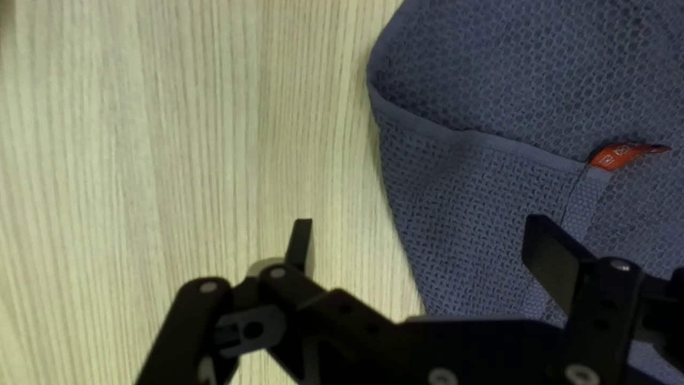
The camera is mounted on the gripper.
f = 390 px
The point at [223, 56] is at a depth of 19.3 cm.
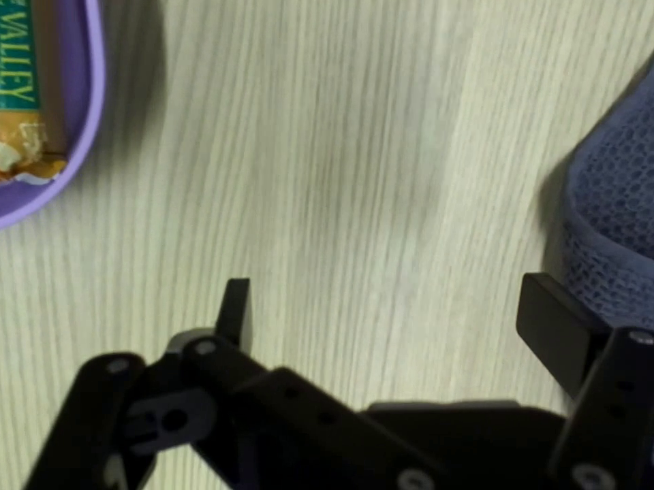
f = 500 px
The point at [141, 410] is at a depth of 9.7 cm.
